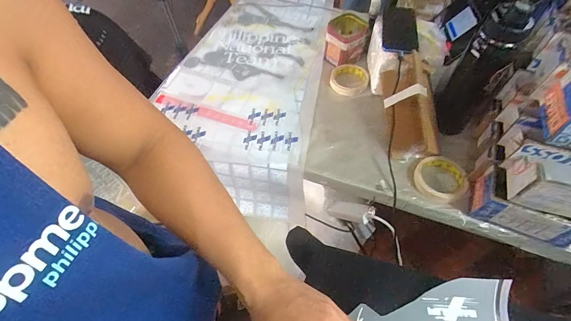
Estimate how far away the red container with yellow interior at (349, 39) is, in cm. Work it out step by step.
Opposite edges: (346, 12), (346, 63)
Actual size ≈ 13.1 cm
Size in pixels = 63 - 12 = 51 px
Focal length ≈ 310 px
Distance = focal length × actual size / size in pixels = 310 × 13.1 / 51 = 79.6 cm
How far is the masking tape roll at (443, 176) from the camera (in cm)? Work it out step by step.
Opposite edges: (412, 179), (467, 179)
Actual size ≈ 10.6 cm
Size in pixels = 467 - 412 = 55 px
Distance = focal length × actual size / size in pixels = 310 × 10.6 / 55 = 59.7 cm
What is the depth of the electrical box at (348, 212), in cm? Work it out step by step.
Opposite edges: (327, 208), (373, 215)
Actual size ≈ 10.7 cm
Size in pixels = √((373 - 327)² + (215 - 208)²) = 47 px
Distance = focal length × actual size / size in pixels = 310 × 10.7 / 47 = 70.6 cm
